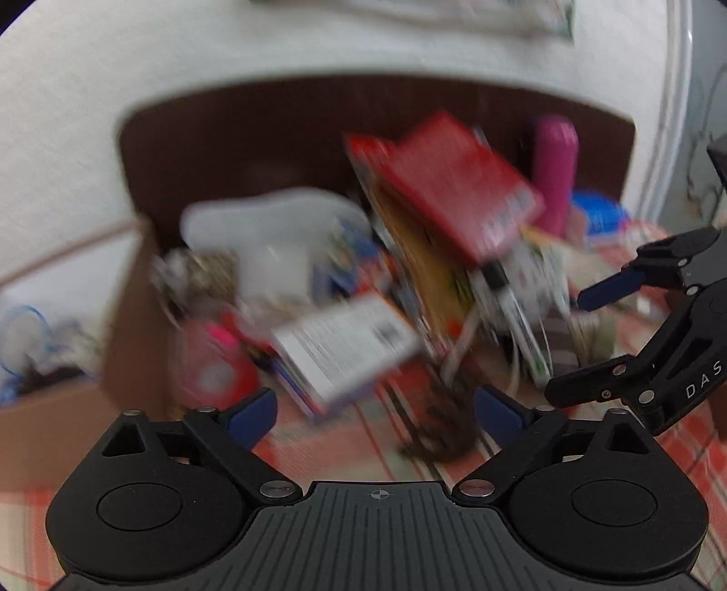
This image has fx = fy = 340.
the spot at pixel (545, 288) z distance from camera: 30 cm.
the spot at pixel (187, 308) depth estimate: 32 cm.
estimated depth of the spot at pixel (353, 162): 34 cm.
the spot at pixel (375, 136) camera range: 37 cm.
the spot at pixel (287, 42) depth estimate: 28 cm.
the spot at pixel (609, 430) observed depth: 7 cm.
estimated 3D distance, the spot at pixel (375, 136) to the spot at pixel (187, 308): 29 cm.
